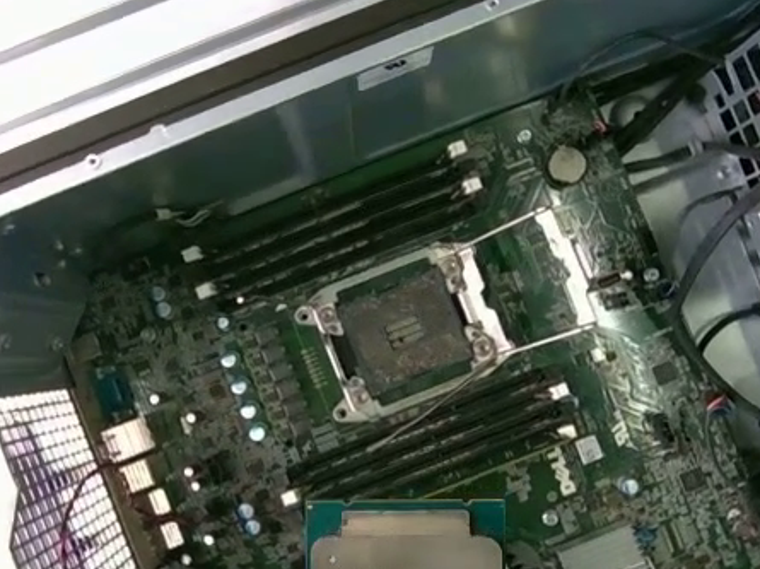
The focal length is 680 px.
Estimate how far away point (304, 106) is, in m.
0.251
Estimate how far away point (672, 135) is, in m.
0.382
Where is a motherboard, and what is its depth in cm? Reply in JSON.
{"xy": [431, 323], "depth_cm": 36.0}
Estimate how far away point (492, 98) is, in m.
0.341
